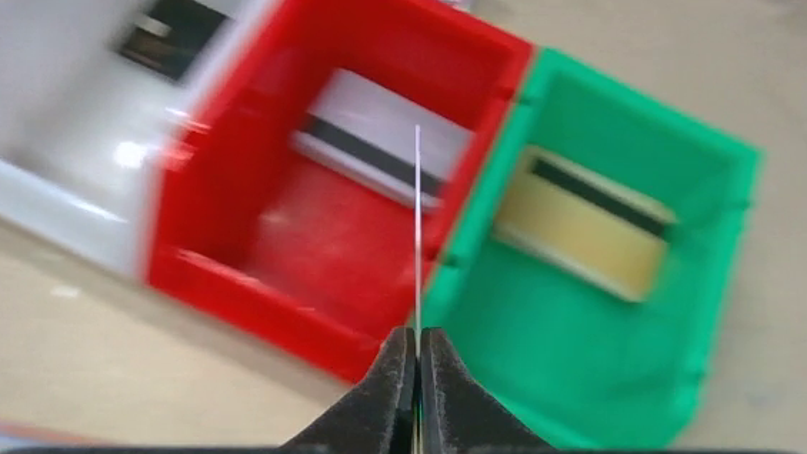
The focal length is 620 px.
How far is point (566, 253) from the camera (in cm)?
33.5
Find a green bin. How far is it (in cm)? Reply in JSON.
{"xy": [587, 359], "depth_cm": 33.1}
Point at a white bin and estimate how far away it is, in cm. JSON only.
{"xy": [44, 119], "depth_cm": 33.4}
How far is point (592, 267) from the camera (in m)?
0.334
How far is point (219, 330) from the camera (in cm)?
31.2
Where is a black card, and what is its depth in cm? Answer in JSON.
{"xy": [174, 26], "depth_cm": 35.9}
